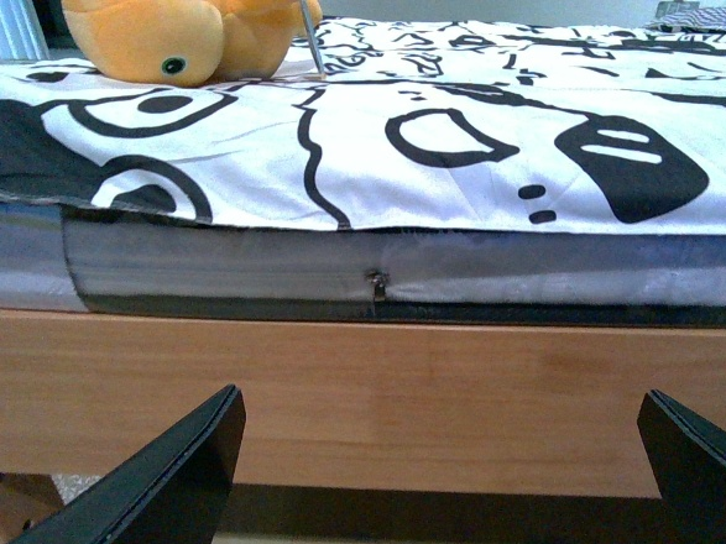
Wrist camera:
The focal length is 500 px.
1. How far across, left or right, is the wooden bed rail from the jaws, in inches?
0.3 in to the left
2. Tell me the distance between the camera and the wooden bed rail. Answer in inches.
About 12.8 in
